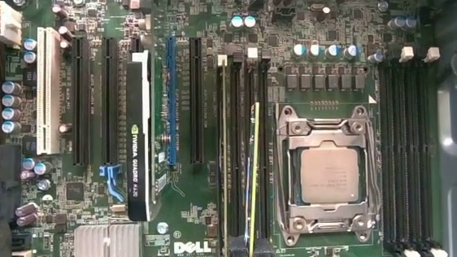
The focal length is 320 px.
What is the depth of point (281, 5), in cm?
24.4
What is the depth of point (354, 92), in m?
0.247
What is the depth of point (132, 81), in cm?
16.6
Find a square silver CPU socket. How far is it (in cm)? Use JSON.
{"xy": [329, 172], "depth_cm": 23.5}
